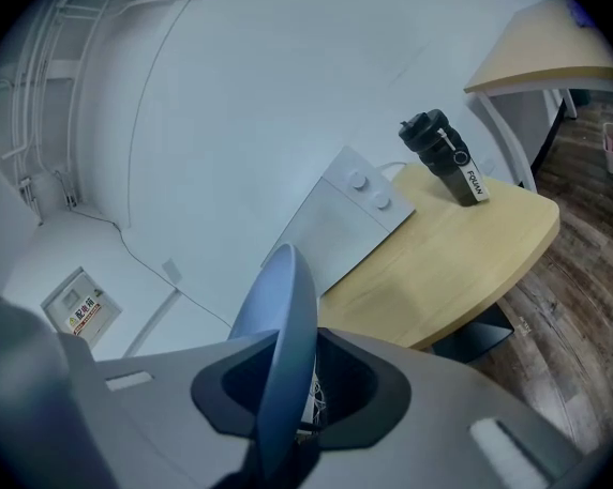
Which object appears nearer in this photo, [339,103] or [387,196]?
[387,196]

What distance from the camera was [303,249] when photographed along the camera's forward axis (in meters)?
0.48

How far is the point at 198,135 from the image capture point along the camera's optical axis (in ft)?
1.99

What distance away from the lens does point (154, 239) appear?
0.97 meters

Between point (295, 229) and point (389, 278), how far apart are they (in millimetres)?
274

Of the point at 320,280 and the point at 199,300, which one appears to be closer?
the point at 320,280

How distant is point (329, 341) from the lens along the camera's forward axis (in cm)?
8.4

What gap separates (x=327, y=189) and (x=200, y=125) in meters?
0.71

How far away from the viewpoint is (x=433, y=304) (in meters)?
0.21

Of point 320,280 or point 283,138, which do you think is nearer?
point 320,280

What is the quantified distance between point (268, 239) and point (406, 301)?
27.83 inches

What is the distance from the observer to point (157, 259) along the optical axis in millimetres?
1046

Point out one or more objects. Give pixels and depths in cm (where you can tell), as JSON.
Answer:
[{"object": "microwave", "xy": [348, 224], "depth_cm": 41.8}, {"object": "bottle", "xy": [444, 156], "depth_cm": 19.4}, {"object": "plate", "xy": [285, 354]}]

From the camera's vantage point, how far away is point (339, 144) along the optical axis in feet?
1.91

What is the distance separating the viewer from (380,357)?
63 millimetres

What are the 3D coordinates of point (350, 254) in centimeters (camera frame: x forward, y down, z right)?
(45.9, 2.7, 12.9)

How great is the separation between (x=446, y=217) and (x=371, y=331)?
0.29 m

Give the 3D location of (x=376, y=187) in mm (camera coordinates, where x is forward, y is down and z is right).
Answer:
(361, -137, 168)
